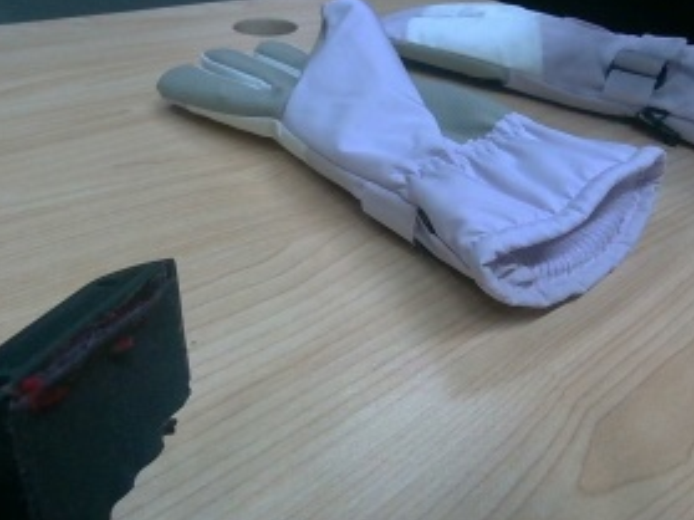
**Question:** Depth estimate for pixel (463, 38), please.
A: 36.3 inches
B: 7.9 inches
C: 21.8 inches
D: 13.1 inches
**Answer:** D

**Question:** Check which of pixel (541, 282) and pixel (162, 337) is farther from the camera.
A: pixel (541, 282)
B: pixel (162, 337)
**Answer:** A

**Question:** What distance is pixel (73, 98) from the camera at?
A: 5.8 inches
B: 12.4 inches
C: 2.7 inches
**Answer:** B

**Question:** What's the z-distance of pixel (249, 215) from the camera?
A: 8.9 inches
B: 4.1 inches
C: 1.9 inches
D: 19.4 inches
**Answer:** A

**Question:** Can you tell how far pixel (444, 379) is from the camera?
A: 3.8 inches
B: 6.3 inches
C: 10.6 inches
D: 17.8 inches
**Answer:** B

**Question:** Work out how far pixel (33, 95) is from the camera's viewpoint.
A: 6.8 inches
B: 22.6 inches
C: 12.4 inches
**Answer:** C

